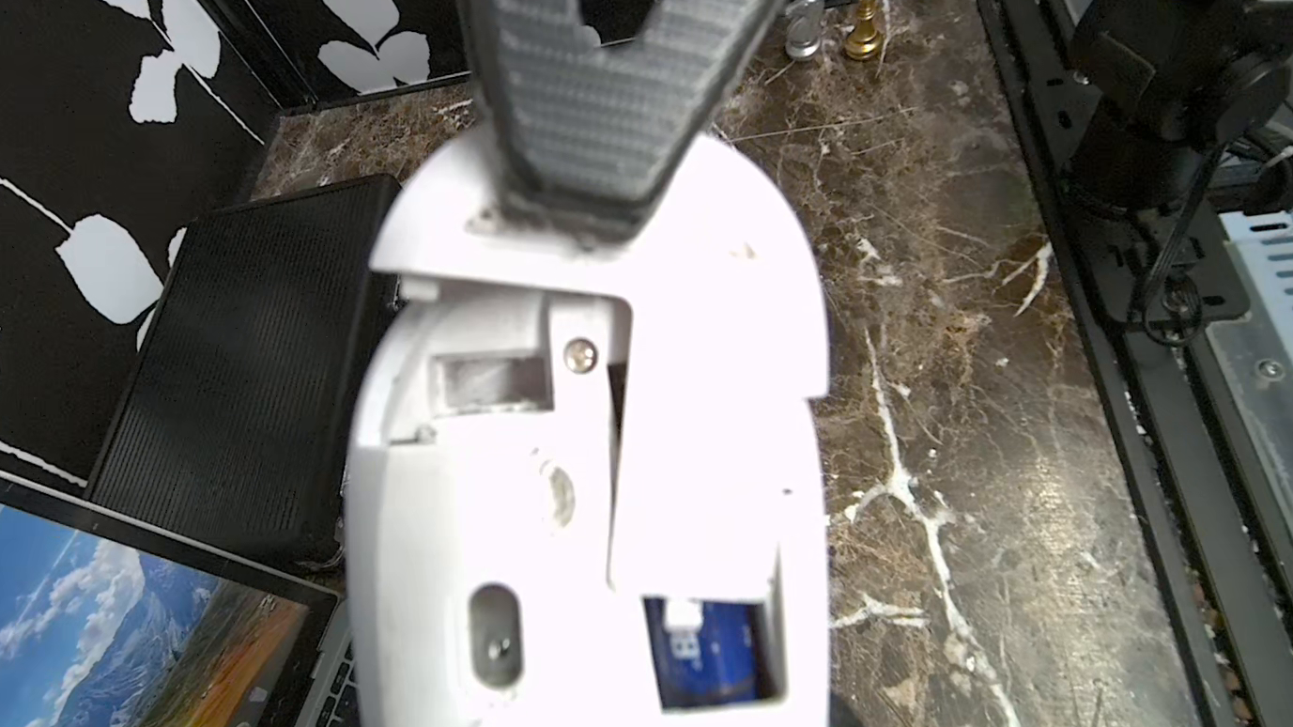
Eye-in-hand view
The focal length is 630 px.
In this photo, the way the blue battery must go, left or right, to reach the flat black ribbed case @ <242, 370> is left.
From the camera's view, relative to the flat black ribbed case @ <242, 370>, the white wireless mouse is on the right.
the depth move for the white wireless mouse to reach the flat black ribbed case @ <242, 370>, relative to the camera, is farther
the depth move for the flat black ribbed case @ <242, 370> to reach the blue battery, relative to the camera, is closer
The blue battery is the target; the vertical direction the flat black ribbed case @ <242, 370> needs to travel in the image is down.
The white wireless mouse is the target; the vertical direction the blue battery needs to travel in the image is up.
